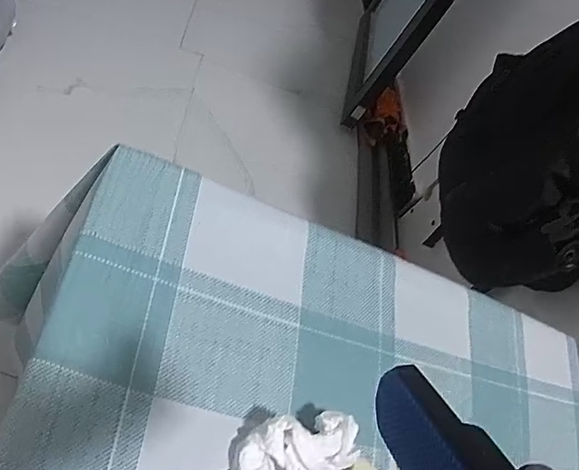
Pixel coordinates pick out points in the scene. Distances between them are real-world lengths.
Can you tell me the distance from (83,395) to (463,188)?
1.862 feet

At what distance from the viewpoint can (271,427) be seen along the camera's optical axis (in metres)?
0.24

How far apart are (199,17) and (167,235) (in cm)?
104.2

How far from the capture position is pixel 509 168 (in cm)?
57.1

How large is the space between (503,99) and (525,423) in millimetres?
449

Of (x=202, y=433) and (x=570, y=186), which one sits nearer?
(x=202, y=433)

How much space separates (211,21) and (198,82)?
0.834ft

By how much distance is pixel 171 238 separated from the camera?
28.0cm

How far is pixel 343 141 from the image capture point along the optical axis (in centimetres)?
115.3

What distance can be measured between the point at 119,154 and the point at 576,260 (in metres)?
0.49

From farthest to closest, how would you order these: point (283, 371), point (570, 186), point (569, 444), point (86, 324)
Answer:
point (570, 186) → point (569, 444) → point (283, 371) → point (86, 324)

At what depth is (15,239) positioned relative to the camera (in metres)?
0.66

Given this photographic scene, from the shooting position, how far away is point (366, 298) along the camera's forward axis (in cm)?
33.1

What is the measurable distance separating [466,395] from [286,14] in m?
1.27

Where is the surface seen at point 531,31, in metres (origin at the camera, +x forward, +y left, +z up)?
(0.792, -0.452, 0.345)

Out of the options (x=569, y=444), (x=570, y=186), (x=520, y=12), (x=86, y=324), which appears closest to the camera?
(x=86, y=324)

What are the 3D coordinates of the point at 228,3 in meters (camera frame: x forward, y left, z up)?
(1.259, 0.136, 0.612)

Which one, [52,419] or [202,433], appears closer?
[52,419]

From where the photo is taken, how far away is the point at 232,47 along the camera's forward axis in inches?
45.29

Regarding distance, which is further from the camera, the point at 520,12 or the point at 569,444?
the point at 520,12

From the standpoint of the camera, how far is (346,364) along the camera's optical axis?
299 millimetres

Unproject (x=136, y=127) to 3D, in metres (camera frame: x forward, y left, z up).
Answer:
(0.880, 0.271, 0.195)

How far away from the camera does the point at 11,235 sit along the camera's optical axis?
658 millimetres
